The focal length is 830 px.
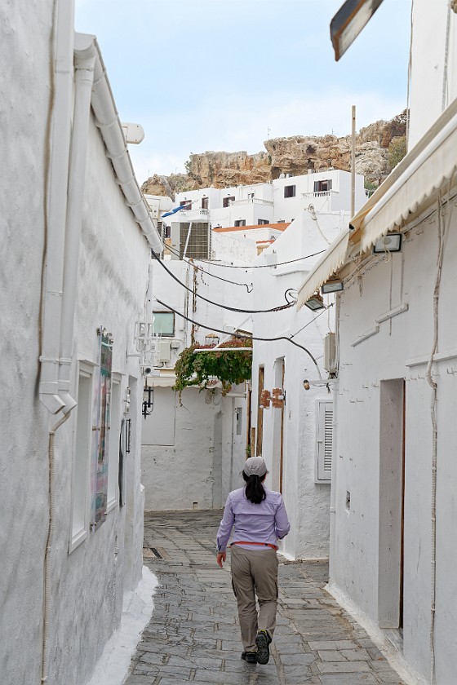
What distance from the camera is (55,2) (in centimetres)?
412

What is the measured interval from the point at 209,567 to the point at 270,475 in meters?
3.61

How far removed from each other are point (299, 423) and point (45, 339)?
993 centimetres

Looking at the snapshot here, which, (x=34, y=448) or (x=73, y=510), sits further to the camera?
(x=73, y=510)

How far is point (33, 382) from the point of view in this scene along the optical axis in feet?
12.8

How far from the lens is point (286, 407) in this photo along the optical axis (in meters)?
14.6

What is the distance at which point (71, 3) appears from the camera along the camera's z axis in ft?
13.7

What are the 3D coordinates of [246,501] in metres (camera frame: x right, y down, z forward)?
(0.15, 1.36, 7.17)

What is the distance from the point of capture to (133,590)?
9.68 metres

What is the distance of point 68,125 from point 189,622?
587 centimetres

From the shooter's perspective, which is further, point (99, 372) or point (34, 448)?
point (99, 372)

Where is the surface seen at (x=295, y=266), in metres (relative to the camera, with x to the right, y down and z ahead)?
(1.18, -1.34, 14.64)

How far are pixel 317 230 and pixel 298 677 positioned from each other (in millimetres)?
9084

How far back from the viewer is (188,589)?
10.5m

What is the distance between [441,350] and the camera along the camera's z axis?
234 inches

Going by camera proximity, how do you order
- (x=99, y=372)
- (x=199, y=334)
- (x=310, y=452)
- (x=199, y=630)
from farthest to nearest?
(x=199, y=334) > (x=310, y=452) > (x=199, y=630) > (x=99, y=372)

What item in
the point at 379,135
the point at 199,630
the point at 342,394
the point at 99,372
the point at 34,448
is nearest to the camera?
the point at 34,448

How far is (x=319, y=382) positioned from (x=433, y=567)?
18.7 feet

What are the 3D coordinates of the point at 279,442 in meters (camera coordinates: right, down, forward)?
(0.95, 1.86, 15.57)

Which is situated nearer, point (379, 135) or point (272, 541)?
point (272, 541)

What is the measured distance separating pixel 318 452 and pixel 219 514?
8.60 meters

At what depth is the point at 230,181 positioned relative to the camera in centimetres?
7325

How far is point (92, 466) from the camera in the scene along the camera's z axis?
19.7ft
